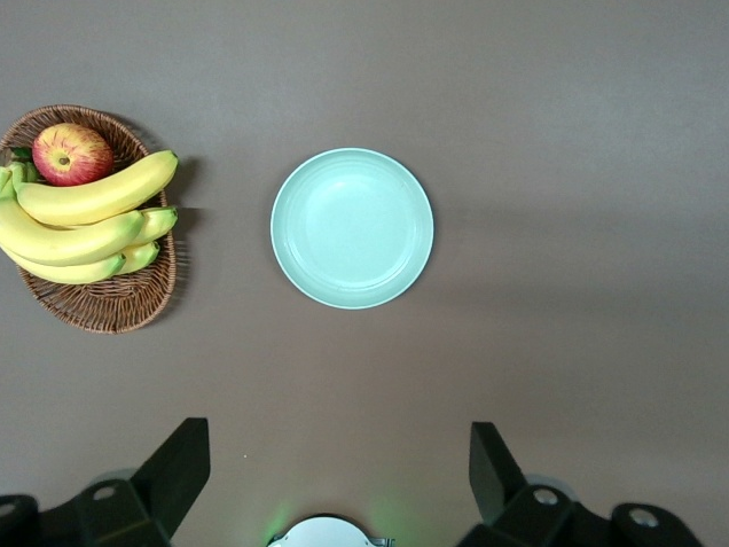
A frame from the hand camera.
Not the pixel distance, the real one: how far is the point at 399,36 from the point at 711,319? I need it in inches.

21.5 inches.

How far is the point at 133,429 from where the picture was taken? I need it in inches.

25.9 inches.

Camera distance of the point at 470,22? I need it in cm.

50.4 centimeters.

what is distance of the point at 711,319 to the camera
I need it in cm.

58.6 centimeters.

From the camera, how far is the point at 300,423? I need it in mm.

644 millimeters.

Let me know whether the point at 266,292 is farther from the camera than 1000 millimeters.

No.

